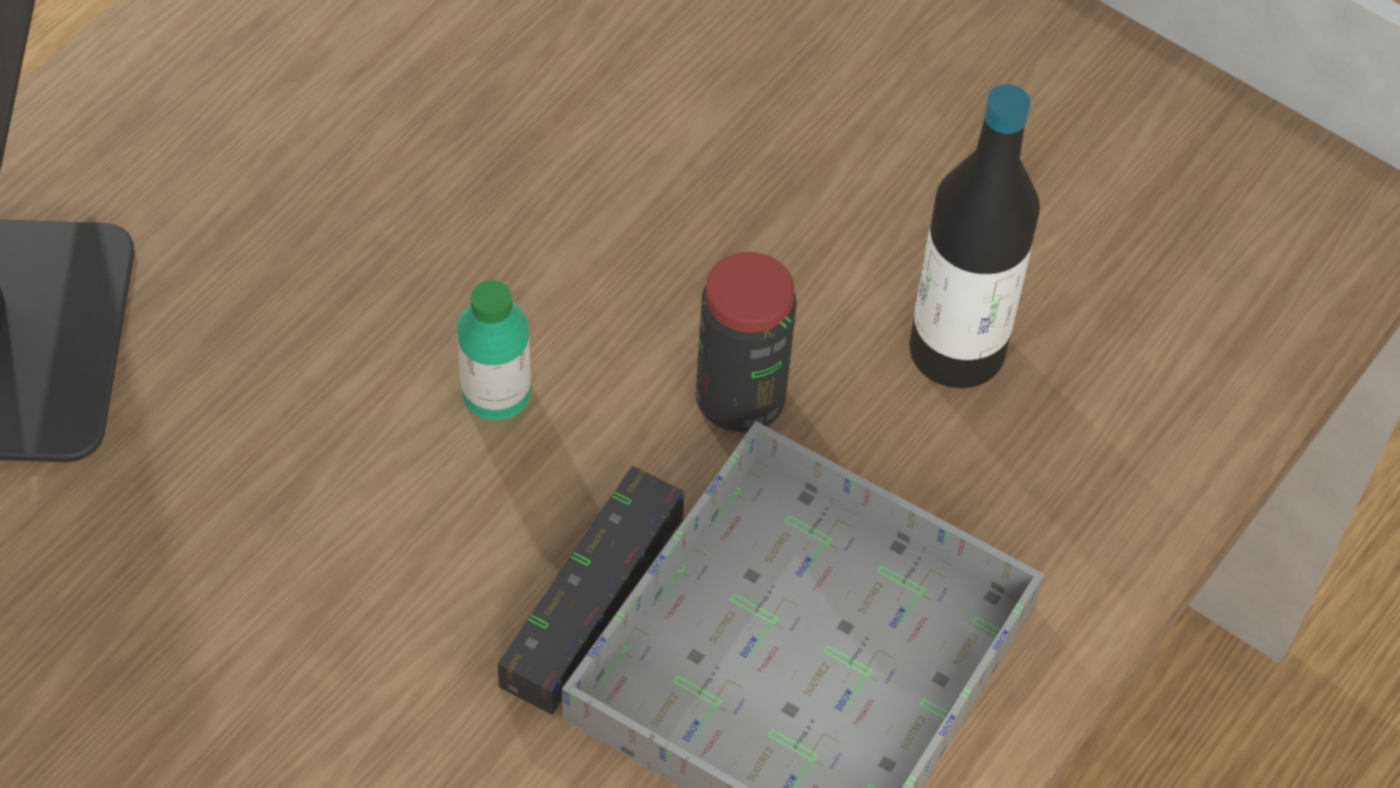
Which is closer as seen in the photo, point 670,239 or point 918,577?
point 918,577

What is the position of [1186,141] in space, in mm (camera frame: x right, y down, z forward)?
(404, -210, 2175)

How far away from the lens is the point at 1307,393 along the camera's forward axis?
204.1 cm

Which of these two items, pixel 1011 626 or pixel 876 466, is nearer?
pixel 1011 626

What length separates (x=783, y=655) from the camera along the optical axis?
1894 mm

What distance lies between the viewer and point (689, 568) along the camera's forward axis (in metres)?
1.931

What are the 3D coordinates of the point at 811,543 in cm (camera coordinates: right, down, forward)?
(8.3, 11.1, 194.7)

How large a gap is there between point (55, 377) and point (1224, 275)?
92.1 centimetres

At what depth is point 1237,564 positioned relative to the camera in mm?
2714

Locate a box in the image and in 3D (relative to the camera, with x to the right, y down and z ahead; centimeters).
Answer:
(591,588), at (-7.8, 14.0, 188.0)

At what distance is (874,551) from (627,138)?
0.433 m

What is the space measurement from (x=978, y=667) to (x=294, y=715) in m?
0.485

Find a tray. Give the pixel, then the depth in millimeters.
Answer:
(801, 633), 1905 millimeters

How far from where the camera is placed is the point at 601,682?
187.7 centimetres

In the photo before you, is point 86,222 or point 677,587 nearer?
point 677,587

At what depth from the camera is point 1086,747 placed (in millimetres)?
2730

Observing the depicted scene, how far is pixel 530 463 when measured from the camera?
1.980 meters

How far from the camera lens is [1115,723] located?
9.011 feet

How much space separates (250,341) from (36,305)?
0.168 metres
